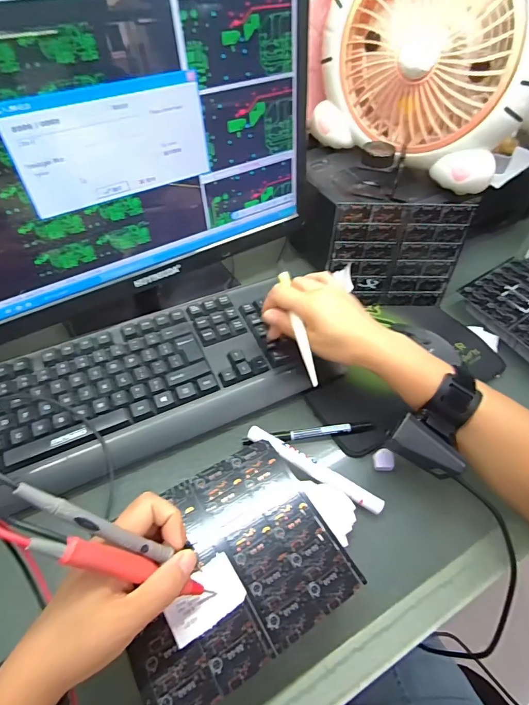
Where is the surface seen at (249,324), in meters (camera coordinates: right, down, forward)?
(-0.018, -0.033, 0.473)

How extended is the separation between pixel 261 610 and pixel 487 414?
252 millimetres

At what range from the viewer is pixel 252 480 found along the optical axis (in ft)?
1.163

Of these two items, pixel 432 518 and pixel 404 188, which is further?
pixel 404 188

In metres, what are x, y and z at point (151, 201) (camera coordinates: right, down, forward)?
(-0.162, -0.217, 0.562)

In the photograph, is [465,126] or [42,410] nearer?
[42,410]

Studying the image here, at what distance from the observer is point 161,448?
39.6cm

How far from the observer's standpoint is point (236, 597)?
0.296 meters

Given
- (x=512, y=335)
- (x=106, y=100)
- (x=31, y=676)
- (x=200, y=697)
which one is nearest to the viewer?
(x=31, y=676)

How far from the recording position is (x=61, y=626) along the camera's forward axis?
0.234 meters

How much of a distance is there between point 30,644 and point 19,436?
194mm

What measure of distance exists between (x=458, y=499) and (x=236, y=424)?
0.759 ft

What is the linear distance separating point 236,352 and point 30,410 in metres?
0.216

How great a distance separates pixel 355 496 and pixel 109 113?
0.415 m

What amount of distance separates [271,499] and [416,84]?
0.479 metres

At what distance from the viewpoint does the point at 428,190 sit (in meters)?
0.540

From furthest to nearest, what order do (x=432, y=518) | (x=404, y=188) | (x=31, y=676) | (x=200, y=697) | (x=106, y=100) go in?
(x=404, y=188) > (x=432, y=518) > (x=106, y=100) > (x=200, y=697) > (x=31, y=676)

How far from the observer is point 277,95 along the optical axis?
424 millimetres

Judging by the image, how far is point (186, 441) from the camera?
408 millimetres

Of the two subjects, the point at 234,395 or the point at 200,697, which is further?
the point at 234,395

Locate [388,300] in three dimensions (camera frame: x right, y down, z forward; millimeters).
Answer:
(174, -73, 550)

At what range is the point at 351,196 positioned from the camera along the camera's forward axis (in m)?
0.497

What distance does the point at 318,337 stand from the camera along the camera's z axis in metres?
0.384
